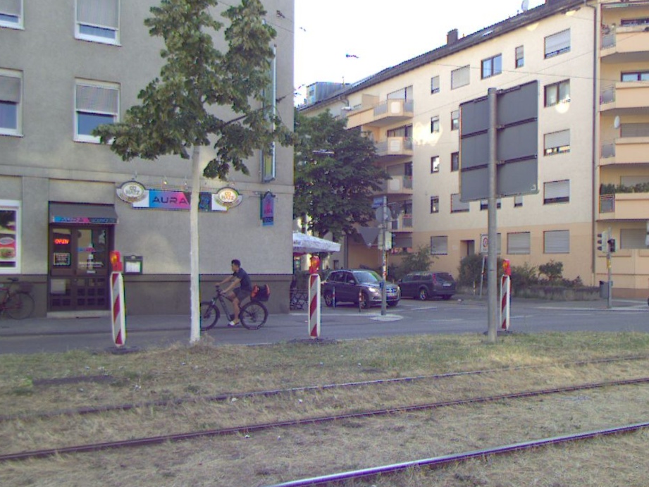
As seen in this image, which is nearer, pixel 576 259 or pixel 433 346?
pixel 433 346

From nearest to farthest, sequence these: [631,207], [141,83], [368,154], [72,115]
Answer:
[141,83], [72,115], [631,207], [368,154]

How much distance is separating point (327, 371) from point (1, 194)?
43.5 feet

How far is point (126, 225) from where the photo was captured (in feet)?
65.3

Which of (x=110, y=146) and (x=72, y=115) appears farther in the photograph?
(x=72, y=115)

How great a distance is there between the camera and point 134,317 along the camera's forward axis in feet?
59.3

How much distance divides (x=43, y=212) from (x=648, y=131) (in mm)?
29249

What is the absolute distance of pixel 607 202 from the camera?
35.6 meters

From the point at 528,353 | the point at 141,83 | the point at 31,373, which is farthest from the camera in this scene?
the point at 528,353

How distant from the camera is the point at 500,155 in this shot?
12000 mm

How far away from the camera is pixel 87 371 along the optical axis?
843 centimetres

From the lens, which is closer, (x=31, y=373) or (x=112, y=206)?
(x=31, y=373)

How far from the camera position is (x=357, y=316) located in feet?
66.9

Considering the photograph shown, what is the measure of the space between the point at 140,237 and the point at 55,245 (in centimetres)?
420

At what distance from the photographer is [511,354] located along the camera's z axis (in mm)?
10143

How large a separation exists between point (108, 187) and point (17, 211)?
7.93 feet

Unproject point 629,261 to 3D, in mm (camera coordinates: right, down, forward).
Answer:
(15722, 896, 35126)

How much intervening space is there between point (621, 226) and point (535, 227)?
16.4 feet

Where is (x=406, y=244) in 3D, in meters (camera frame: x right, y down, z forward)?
(6.85, 0.09, 57.16)

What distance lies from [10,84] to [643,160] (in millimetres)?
30774

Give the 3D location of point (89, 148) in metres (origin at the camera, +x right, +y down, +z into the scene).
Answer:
(-6.46, -2.52, 19.49)

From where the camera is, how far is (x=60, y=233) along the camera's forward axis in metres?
22.6

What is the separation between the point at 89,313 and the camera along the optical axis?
61.8ft
